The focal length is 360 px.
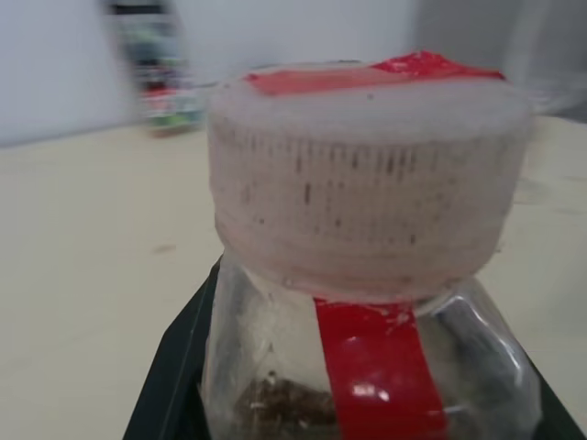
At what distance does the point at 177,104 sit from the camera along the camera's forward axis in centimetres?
51.4

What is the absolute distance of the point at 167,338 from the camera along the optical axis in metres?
0.076

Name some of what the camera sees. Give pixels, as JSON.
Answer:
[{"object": "pale cap", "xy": [367, 175]}]

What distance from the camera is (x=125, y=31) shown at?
0.465 meters

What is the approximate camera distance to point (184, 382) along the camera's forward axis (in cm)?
6.2
